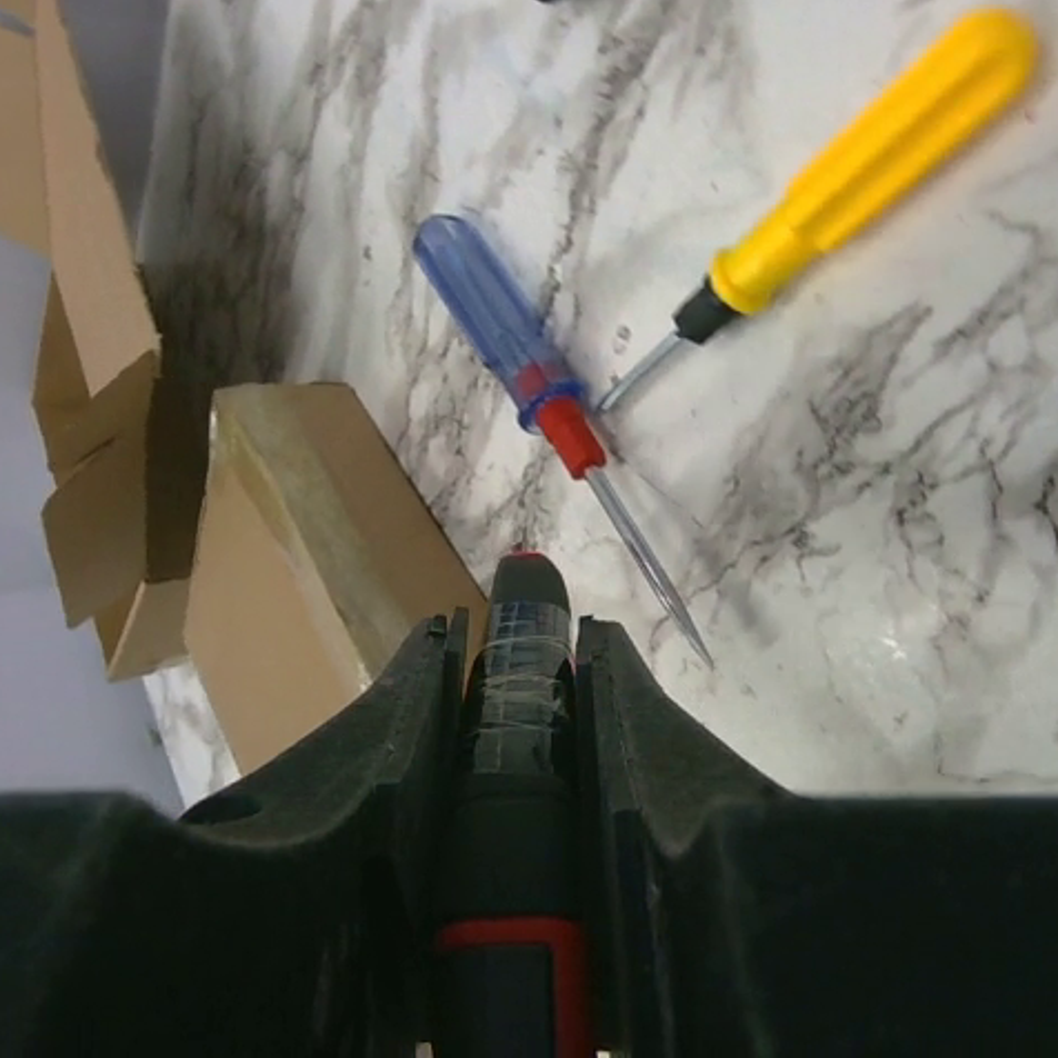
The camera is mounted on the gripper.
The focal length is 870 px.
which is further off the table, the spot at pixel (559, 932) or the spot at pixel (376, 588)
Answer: the spot at pixel (559, 932)
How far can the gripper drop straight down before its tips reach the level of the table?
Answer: approx. 106 millimeters
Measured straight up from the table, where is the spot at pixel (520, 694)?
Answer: approx. 122 millimeters
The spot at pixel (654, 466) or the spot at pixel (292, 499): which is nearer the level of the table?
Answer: the spot at pixel (654, 466)
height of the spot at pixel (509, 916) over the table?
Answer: approx. 145 millimeters
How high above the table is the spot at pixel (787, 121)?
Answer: approx. 0 millimeters
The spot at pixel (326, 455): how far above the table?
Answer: approx. 33 millimeters
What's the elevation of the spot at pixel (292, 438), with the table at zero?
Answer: approx. 44 millimeters
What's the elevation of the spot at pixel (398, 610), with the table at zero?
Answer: approx. 40 millimeters
